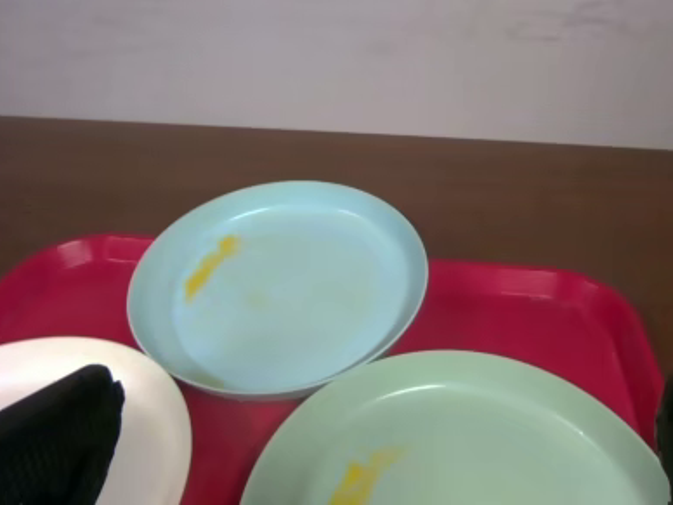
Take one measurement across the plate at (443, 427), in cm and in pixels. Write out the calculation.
Real span ≈ 16.5 cm
Edges: (281, 428), (628, 428)
Span in pixels = 628 - 281 = 347 px
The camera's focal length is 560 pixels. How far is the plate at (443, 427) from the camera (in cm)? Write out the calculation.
Distance from the camera = focal length * real span / span in pixels = 560 * 16.5 / 347 = 26.6 cm
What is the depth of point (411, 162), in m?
0.562
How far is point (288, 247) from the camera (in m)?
0.401
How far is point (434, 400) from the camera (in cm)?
29.4
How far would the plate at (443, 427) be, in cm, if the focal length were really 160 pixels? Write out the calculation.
Distance from the camera = focal length * real span / span in pixels = 160 * 16.5 / 347 = 7.6 cm
